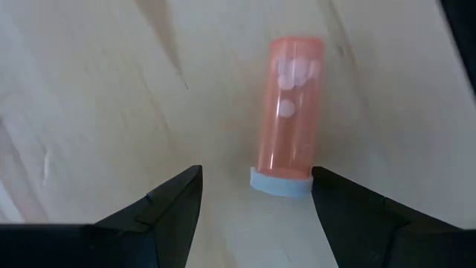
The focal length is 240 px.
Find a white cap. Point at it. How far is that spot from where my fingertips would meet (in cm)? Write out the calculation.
Where the fingertips would meet: at (262, 178), depth ~ 11.0 cm
White cap: at (280, 183), depth ~ 10.5 cm
Ahead = object depth - fingertip depth = 10.5 - 11.0 = -0.5 cm
Right of the fingertips ~ 0.8 cm
Down from the fingertips ~ 0.2 cm
Distance = sqrt(ahead**2 + right**2 + down**2) = sqrt((-0.5)**2 + 0.8**2 + 0.2**2) = 1.0 cm
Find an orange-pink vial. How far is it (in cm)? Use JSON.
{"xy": [288, 112], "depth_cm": 10.9}
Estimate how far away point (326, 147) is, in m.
0.12
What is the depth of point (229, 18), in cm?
11.6
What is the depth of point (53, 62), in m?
0.12
